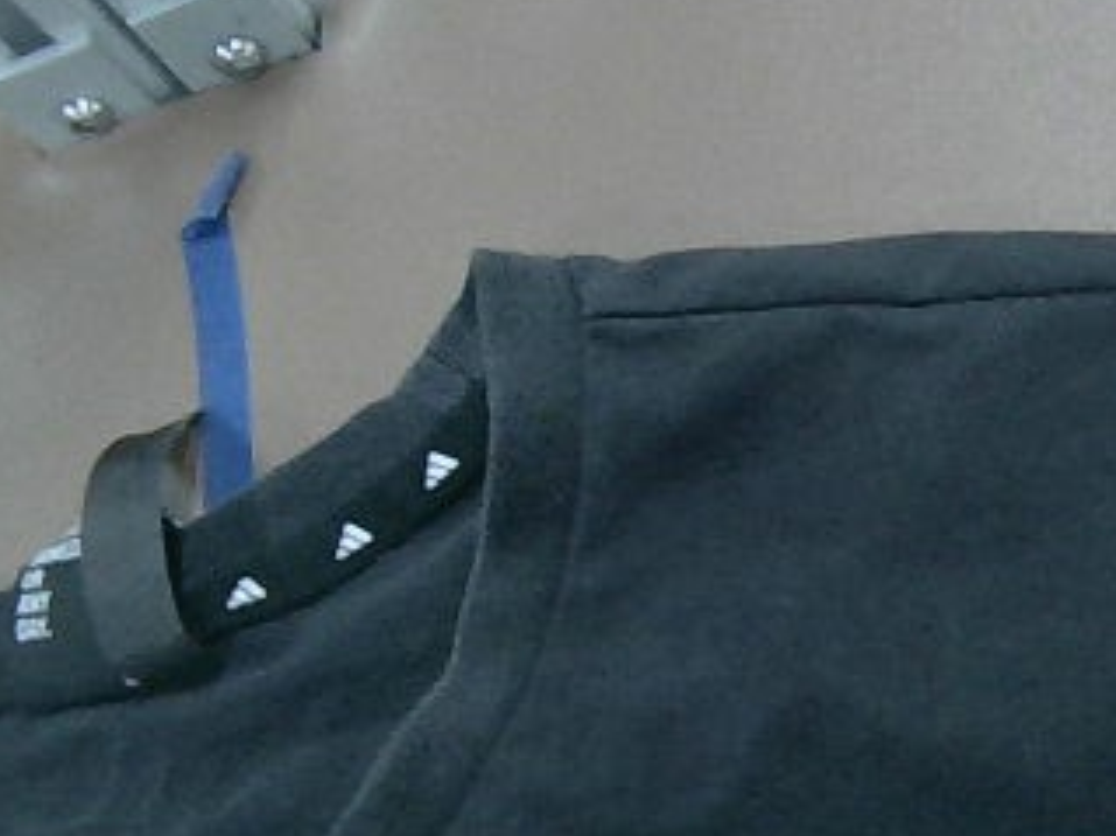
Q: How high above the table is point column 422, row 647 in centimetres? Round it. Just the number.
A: 0
